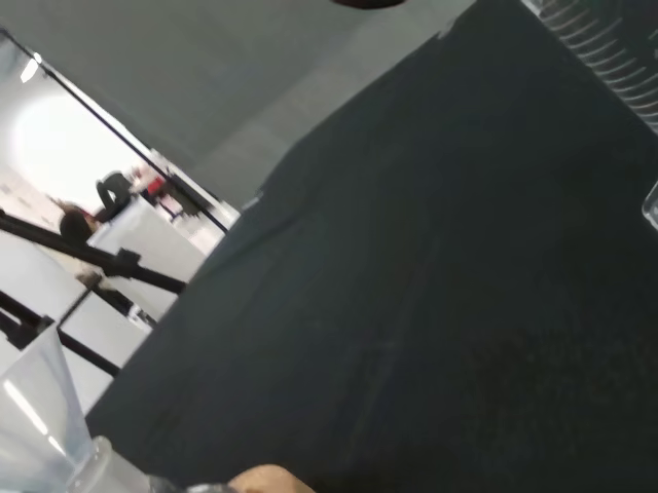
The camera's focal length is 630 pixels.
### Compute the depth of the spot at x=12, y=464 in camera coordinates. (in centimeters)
19cm

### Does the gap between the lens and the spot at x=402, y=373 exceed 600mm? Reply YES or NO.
NO

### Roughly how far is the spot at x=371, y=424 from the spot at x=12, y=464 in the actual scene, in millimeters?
142mm

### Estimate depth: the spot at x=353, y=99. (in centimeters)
89cm

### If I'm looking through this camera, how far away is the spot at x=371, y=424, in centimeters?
28cm

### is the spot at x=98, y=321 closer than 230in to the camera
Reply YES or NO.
YES

